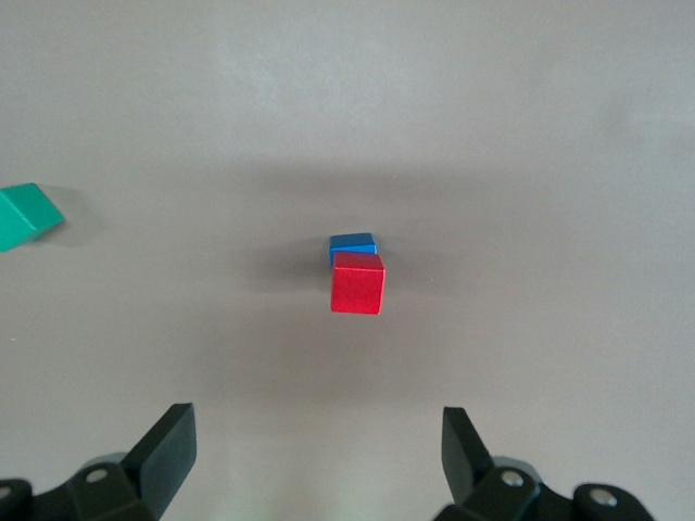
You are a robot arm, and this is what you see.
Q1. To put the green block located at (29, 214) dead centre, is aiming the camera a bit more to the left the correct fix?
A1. yes

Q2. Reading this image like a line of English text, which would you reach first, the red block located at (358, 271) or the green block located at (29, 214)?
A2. the green block

